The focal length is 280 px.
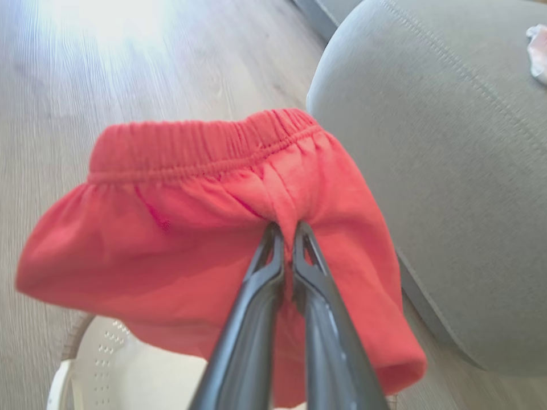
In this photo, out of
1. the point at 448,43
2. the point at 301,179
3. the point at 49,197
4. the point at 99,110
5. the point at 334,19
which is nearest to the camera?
the point at 301,179

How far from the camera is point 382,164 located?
38.7 centimetres

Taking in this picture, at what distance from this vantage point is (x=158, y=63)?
0.686 meters

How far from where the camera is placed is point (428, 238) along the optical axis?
350 millimetres

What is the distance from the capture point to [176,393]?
332mm

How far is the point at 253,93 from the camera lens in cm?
69.5

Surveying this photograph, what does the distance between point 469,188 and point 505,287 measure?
113mm

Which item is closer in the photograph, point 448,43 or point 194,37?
point 448,43

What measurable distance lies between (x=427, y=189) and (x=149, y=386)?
15.86 inches

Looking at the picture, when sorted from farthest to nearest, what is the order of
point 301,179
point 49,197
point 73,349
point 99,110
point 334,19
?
point 334,19, point 99,110, point 49,197, point 73,349, point 301,179

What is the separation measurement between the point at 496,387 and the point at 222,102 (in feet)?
2.534

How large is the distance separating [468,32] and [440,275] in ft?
0.998

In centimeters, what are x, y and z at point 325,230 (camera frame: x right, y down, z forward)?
(2.1, 1.0, 11.4)

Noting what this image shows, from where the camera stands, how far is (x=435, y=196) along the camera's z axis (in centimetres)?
32.6

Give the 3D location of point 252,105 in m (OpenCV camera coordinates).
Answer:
(-0.051, -0.239, 0.669)

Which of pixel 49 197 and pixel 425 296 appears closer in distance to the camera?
pixel 425 296

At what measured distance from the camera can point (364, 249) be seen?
116 mm

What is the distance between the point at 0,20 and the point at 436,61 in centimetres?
96.2

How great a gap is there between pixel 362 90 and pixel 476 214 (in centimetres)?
22.2

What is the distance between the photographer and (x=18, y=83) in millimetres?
577

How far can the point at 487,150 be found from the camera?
26.9 cm

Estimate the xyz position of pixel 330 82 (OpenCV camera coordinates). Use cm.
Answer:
(9.3, -20.0, 44.3)

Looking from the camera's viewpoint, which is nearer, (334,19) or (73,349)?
(73,349)
